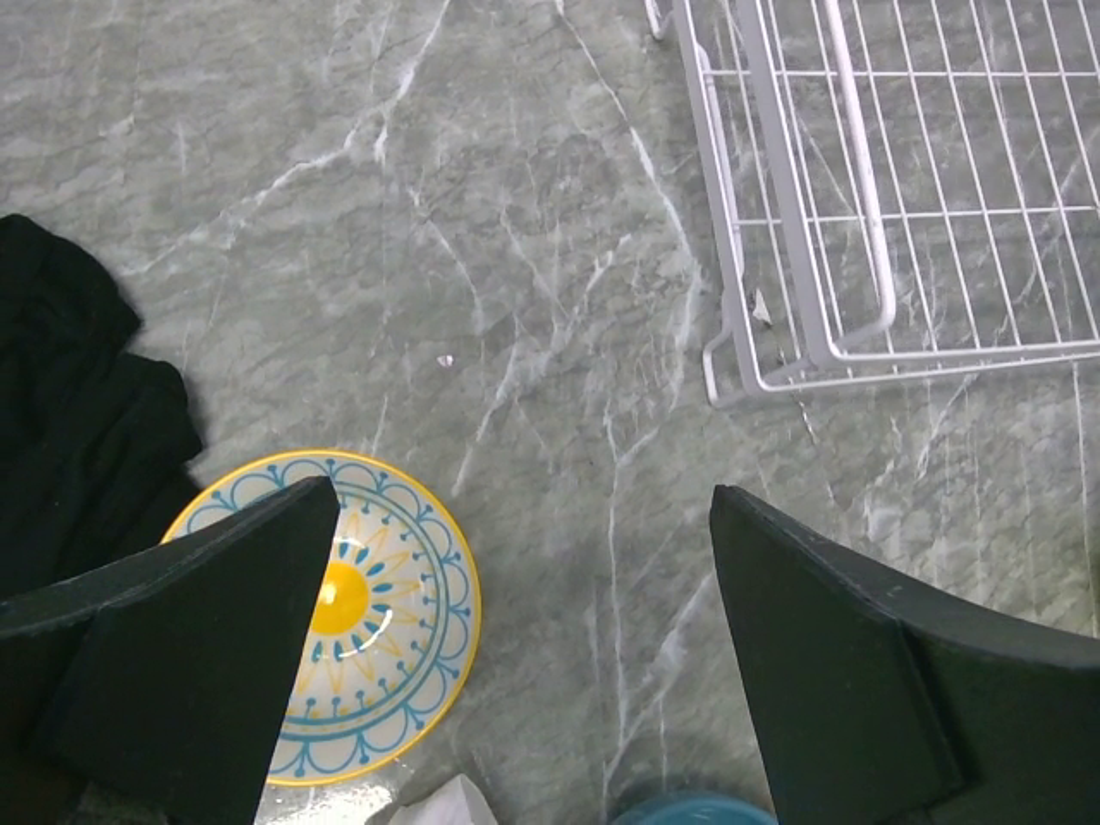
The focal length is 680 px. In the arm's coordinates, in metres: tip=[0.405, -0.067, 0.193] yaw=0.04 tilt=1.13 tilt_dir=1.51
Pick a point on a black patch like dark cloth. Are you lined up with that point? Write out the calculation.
Black patch like dark cloth: at (97, 430)
Where the gripper would land if lowered straight down: (464, 541)
Gap right in the picture ≈ -0.152 m
Gap up in the picture ≈ 0.038 m
Picture right, in the arm's axes = (cos(yaw), sin(yaw)) = (cos(0.04), sin(0.04)) = (0.999, 0.040)
Picture up, in the arm's axes = (-sin(yaw), cos(yaw)) = (-0.040, 0.999)
Move = gap right · picture right + gap up · picture up = -0.152 · (0.999, 0.040) + 0.038 · (-0.040, 0.999) = (-0.153, 0.032) m
Target = tip + move = (0.405, -0.067) + (-0.153, 0.032) = (0.252, -0.035) m
Length of the move = √((-0.153)² + 0.032²) = 0.156 m
Lined up (within 0.02 m)? 0.156 ≥ 0.02, so no
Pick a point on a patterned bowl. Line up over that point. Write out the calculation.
Patterned bowl: at (391, 643)
Where the gripper would land if lowered straight down: (464, 541)
Gap right in the picture ≈ -0.031 m
Gap up in the picture ≈ -0.046 m
Picture right, in the arm's axes = (cos(yaw), sin(yaw)) = (cos(0.04), sin(0.04)) = (0.999, 0.040)
Picture up, in the arm's axes = (-sin(yaw), cos(yaw)) = (-0.040, 0.999)
Move = gap right · picture right + gap up · picture up = -0.031 · (0.999, 0.040) + (-0.046) · (-0.040, 0.999) = (-0.029, -0.047) m
Target = tip + move = (0.405, -0.067) + (-0.029, -0.047) = (0.376, -0.114) m
Length of the move = √((-0.029)² + (-0.047)²) = 0.055 m
Already lined up (within 0.02 m)? 0.055 ≥ 0.02, so no
